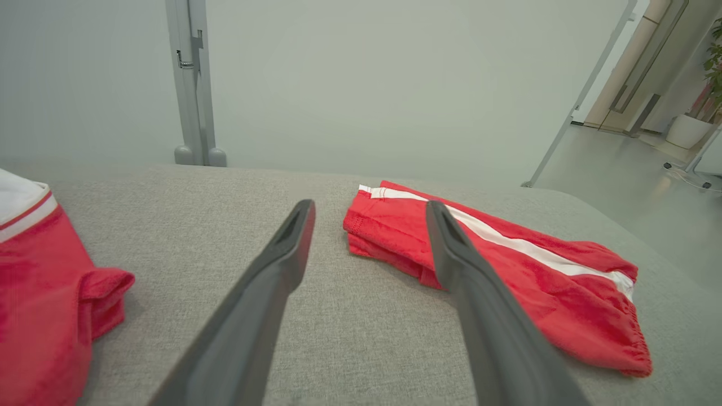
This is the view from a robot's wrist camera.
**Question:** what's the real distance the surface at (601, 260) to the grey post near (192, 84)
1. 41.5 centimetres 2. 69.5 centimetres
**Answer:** 2

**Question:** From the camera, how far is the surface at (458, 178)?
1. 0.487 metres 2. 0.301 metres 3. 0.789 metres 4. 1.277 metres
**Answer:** 3

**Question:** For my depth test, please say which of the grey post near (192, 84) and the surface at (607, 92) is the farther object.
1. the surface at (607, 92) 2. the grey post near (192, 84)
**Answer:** 1

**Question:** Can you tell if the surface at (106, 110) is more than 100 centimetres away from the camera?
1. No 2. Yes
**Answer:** 1

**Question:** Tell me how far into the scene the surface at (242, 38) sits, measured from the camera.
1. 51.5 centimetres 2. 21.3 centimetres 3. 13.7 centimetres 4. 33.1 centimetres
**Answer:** 1

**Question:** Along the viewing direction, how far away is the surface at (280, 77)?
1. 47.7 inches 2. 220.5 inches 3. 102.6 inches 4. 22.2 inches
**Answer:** 4

